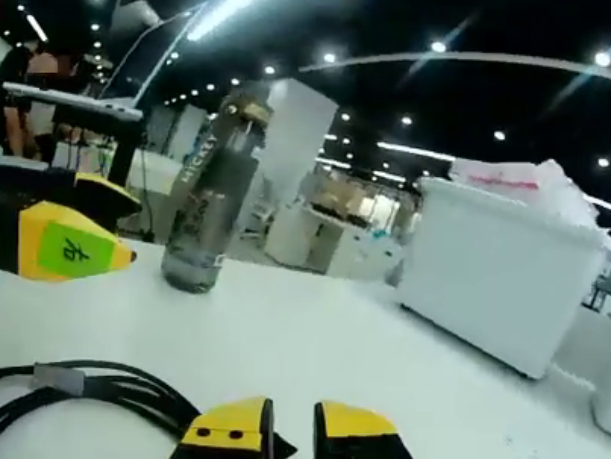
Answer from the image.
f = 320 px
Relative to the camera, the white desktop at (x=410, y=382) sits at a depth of 31.2 cm.
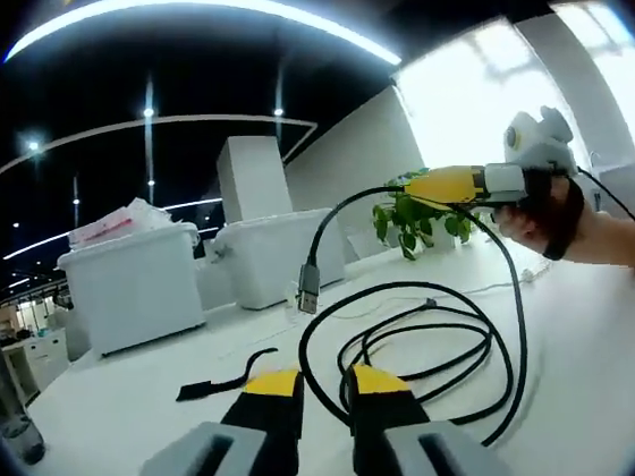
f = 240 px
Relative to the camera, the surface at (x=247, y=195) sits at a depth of 286.2 cm.
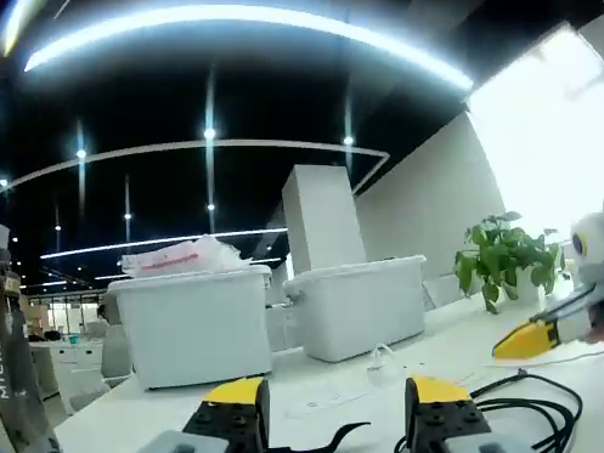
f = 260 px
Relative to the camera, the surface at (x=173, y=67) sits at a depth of 181.3 cm.
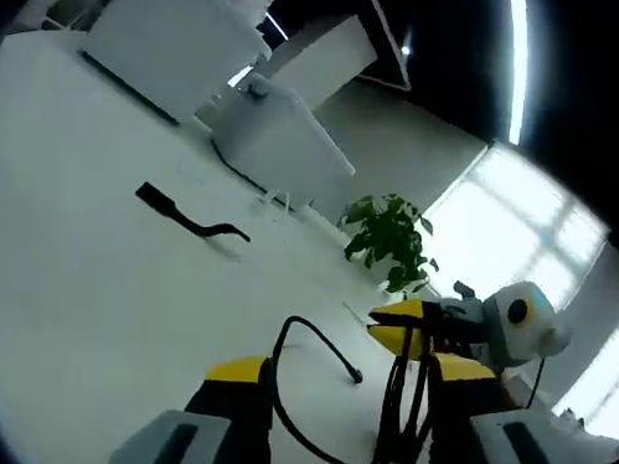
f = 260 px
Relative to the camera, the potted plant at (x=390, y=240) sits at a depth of 94.5 cm.
